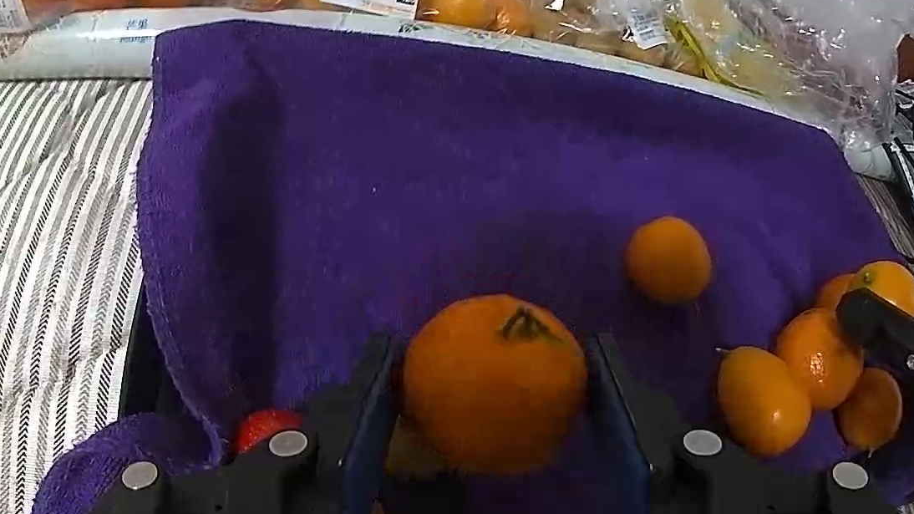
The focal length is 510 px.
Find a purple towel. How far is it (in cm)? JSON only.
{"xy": [328, 187], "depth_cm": 18.4}
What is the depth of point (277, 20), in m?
0.192
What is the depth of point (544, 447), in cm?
9.9
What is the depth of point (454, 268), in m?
0.180
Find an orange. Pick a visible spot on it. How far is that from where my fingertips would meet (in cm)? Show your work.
Where the fingertips would meet: pixel (494, 348), depth ≈ 13.1 cm
Orange: pixel (495, 372), depth ≈ 9.7 cm
Ahead = object depth − fingertip depth = 9.7 − 13.1 = -3.4 cm
Right of the fingertips ≈ 0.0 cm
Down from the fingertips ≈ -0.4 cm
Distance = √(ahead² + right² + down²) = √((-3.4)² + 0.0² + (-0.4)²) = 3.4 cm
